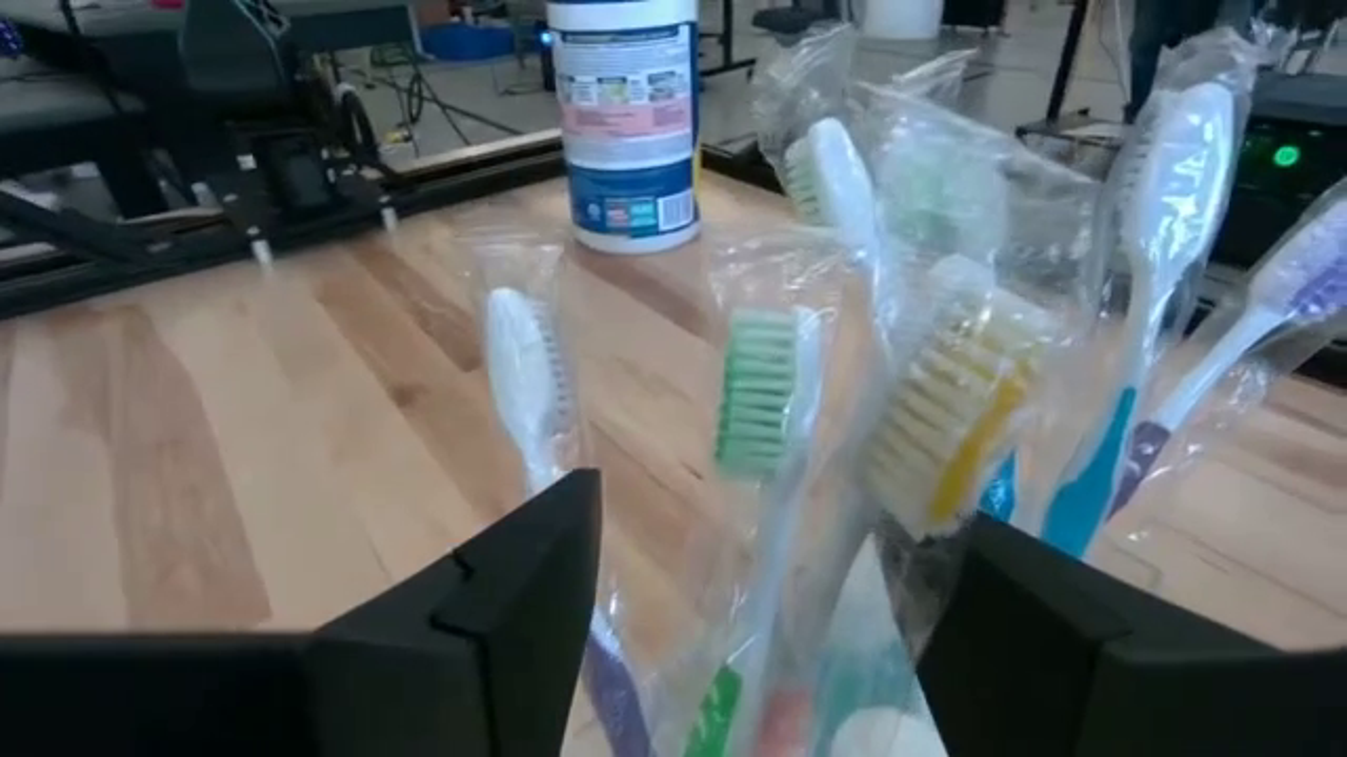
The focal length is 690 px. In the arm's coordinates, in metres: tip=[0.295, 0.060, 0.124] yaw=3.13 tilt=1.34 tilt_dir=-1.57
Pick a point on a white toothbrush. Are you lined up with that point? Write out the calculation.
White toothbrush: pixel (1297, 287)
Going straight down, the gripper lands: below the image
Gap right in the image ≈ 0.126 m
Gap up in the image ≈ 0.054 m
Image right, in the arm's axes = (cos(yaw), sin(yaw)) = (cos(3.13), sin(3.13)) = (-1.000, 0.012)
Image up, in the arm's axes = (-sin(yaw), cos(yaw)) = (-0.012, -1.000)
Move = gap right × image right + gap up × image up = 0.126 × (-1.000, 0.012) + 0.054 × (-0.012, -1.000) = (-0.127, -0.052) m
Target = tip + move = (0.295, 0.060) + (-0.127, -0.052) = (0.168, 0.008) m
Length of the move = √((-0.127)² + (-0.052)²) = 0.137 m
Lined up (within 0.02 m)? 0.137 ≥ 0.02, so no
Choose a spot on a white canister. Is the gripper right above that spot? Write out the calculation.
White canister: pixel (624, 43)
Going straight down, the gripper lands: below the image
Gap right in the image ≈ -0.042 m
Gap up in the image ≈ 0.424 m
Image right, in the arm's axes = (cos(yaw), sin(yaw)) = (cos(3.13), sin(3.13)) = (-1.000, 0.012)
Image up, in the arm's axes = (-sin(yaw), cos(yaw)) = (-0.012, -1.000)
Move = gap right × image right + gap up × image up = -0.042 × (-1.000, 0.012) + 0.424 × (-0.012, -1.000) = (0.037, -0.425) m
Target = tip + move = (0.295, 0.060) + (0.037, -0.425) = (0.332, -0.365) m
Length of the move = √(0.037² + (-0.425)²) = 0.427 m
Lined up (within 0.02 m)? 0.427 ≥ 0.02, so no
